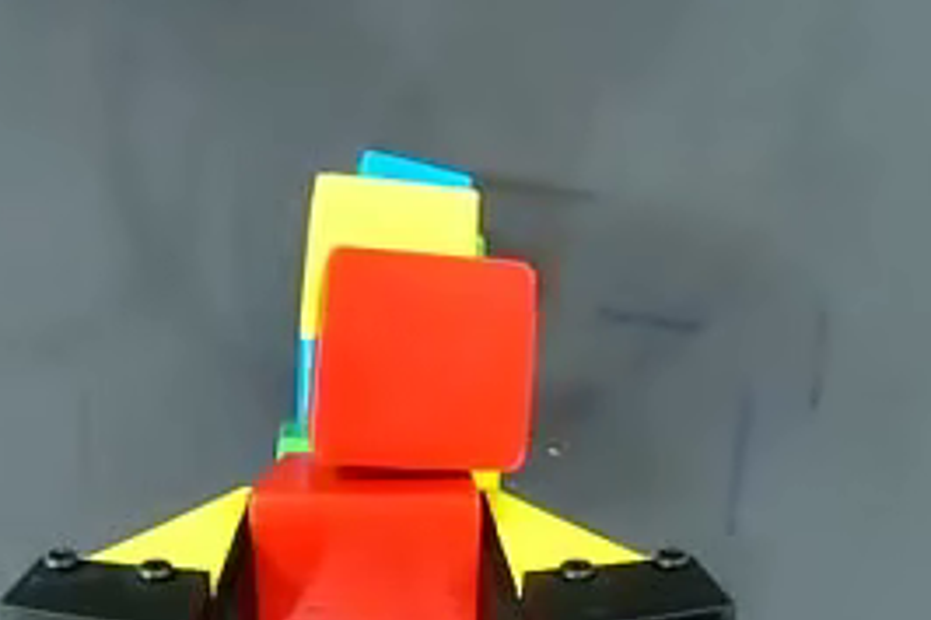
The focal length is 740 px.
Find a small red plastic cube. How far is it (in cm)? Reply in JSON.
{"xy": [428, 334], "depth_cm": 9.9}
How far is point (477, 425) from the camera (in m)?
0.097
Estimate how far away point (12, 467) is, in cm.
19.4
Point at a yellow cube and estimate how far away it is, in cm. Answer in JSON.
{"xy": [358, 211], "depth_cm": 13.2}
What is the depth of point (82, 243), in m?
0.208
